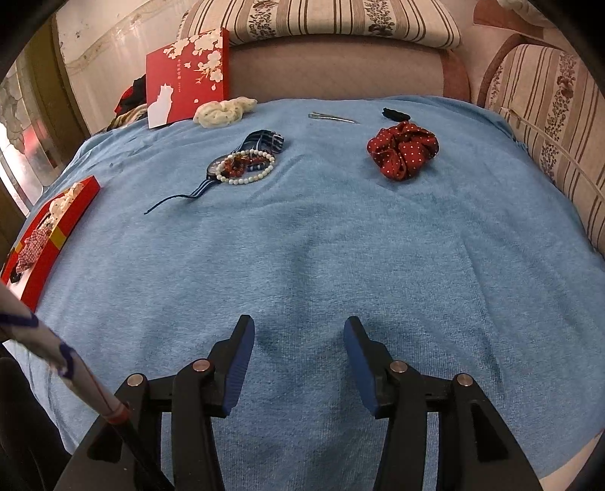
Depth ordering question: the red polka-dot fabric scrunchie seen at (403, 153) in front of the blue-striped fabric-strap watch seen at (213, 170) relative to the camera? yes
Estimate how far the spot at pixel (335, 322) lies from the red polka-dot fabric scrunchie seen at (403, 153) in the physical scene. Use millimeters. The distance is about 178mm.
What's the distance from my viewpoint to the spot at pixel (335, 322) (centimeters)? 13cm.
